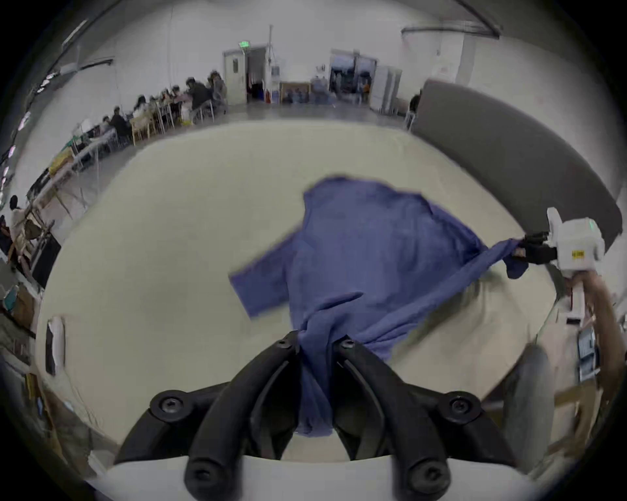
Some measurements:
Question: Answer this for the image: the spot at pixel x=311, y=143 closer to the camera than the spot at pixel x=258, y=173? Return a boolean.
Answer: False

Question: Not the pixel distance, the real one: how far is the spot at pixel x=274, y=96 from the spot at pixel x=279, y=227, in centimeters? Roughly is fine. Leave out the unit.
Answer: 654

Question: When you look at this picture and think about how far things are from the camera, which would you say is nearer, the spot at pixel x=226, y=352 or the spot at pixel x=274, y=96?
Answer: spot at pixel x=226, y=352

Question: What's the depth of the spot at pixel x=451, y=173 in this frame, in centimeters? Roughly is fine. Leave out the unit.
Answer: 71

Question: Find the distance between the spot at pixel x=279, y=227 and the camera. Measure in centimeters. Roughly is fine. Leave out the unit.
Answer: 37

Question: Estimate how far from the lens the spot at pixel x=447, y=312 is. Measure in centimeters. Roughly is fine. Leave out the unit.
Answer: 27

